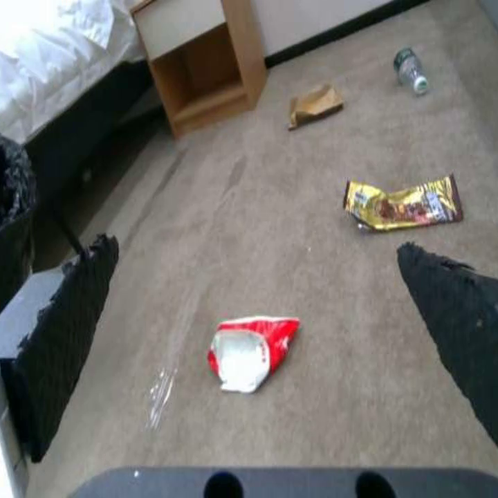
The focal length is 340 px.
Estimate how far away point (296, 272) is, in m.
0.676
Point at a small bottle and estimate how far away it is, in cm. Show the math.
Pixel: (411, 70)
Edges: (400, 50), (421, 94)
Apparent size = √((421 − 400)² + (94 − 50)²) = 49 px
Physical size ≈ 14.1 cm
Distance from the camera = focal length × physical size ÷ apparent size = 340 × 14.1 ÷ 49 = 97.8 cm
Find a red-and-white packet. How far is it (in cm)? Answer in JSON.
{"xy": [251, 350], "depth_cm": 55.2}
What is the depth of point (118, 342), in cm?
76.5
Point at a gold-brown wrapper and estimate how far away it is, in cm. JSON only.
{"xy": [403, 203], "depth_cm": 64.5}
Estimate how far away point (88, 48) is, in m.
1.157
